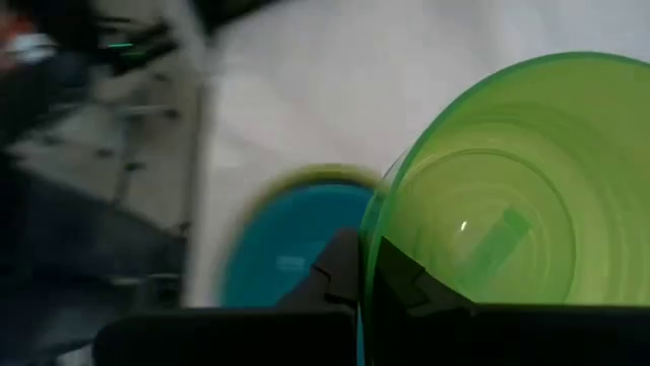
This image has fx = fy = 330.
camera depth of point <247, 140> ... 44.9 cm
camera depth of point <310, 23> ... 46.7 cm
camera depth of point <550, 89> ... 11.3 cm
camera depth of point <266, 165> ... 41.8 cm
